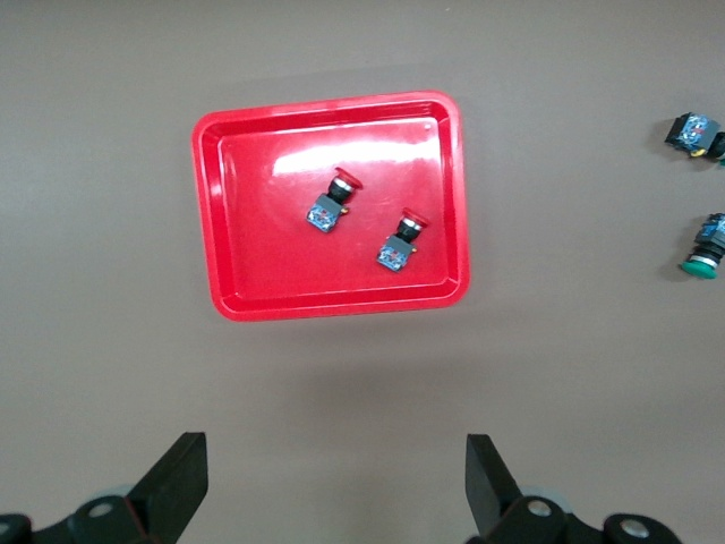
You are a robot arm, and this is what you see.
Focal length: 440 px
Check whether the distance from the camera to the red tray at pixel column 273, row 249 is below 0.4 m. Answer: no
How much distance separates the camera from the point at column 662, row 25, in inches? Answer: about 20.7 in
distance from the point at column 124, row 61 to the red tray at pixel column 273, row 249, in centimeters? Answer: about 30.8 cm
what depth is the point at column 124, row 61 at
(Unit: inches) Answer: about 22.1 in
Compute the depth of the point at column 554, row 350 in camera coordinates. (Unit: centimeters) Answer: about 58.7 cm
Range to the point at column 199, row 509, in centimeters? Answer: about 64.3 cm
